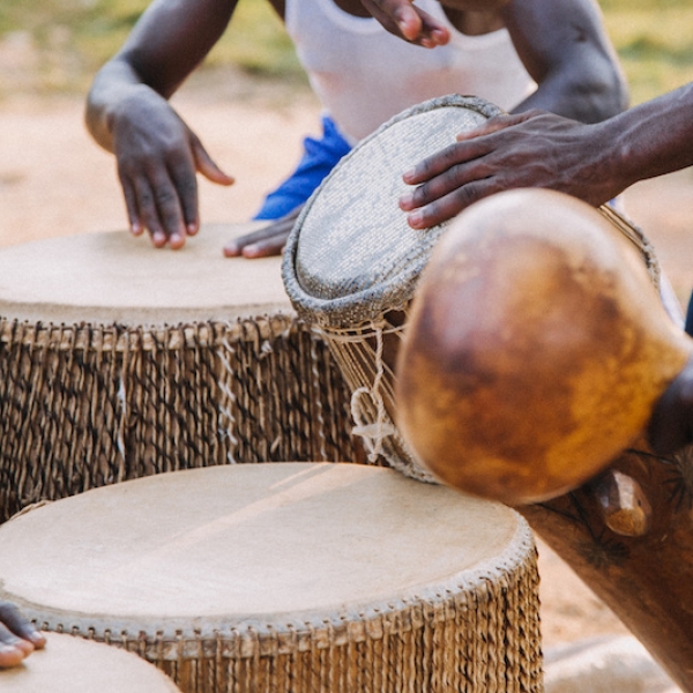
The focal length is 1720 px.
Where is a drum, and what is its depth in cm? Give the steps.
Location: (379, 262)
Opposite edges: (372, 460), (417, 106)
Size in pixels = sqrt((417 - 372)**2 + (460 - 106)**2) = 357 px
Actual size ~ 36.3 cm
Distance = focal length * actual size / size in pixels = 1720 * 36.3 / 357 = 174.9 cm
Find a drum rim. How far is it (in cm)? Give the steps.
Location: (381, 292)
Opposite edges: (319, 322), (453, 94)
Size in pixels = sqrt((453 - 319)**2 + (322 - 94)**2) = 264 px
Actual size ~ 25.8 cm
Distance = focal length * actual size / size in pixels = 1720 * 25.8 / 264 = 168.1 cm
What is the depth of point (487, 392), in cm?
119.8
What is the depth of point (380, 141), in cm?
183.1
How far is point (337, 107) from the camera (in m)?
2.457
